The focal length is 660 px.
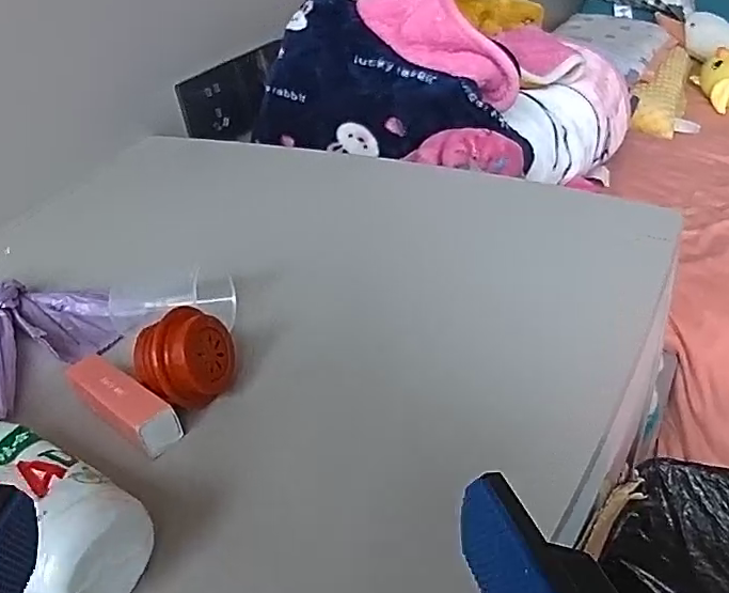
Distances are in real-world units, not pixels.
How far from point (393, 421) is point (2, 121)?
0.43 m

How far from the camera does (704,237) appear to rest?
33.28 inches

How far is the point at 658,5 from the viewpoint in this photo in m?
1.52

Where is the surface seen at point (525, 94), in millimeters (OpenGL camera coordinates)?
(214, 257, -802)

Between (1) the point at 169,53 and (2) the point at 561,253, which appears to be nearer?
(2) the point at 561,253

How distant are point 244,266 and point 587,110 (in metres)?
0.65

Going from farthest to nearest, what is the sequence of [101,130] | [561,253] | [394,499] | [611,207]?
[101,130] → [611,207] → [561,253] → [394,499]

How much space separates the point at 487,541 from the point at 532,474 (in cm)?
14.1

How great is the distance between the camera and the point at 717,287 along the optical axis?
2.476 feet

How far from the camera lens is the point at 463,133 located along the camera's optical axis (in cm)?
55.8

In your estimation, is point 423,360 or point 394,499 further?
point 423,360

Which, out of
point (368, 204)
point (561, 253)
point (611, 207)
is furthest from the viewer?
point (368, 204)

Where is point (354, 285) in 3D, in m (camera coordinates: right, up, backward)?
(-0.005, 0.006, -0.355)

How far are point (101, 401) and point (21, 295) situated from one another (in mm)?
149

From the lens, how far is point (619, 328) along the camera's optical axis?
0.30 m

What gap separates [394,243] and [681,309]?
521 millimetres

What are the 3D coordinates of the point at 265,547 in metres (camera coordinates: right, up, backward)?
(-0.034, -0.090, -0.222)

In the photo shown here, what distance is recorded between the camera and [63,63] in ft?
1.71

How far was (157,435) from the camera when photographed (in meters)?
0.26

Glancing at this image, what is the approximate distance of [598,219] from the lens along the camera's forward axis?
0.38 m

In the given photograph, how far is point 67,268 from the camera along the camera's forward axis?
416mm

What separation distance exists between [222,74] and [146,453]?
0.52 meters
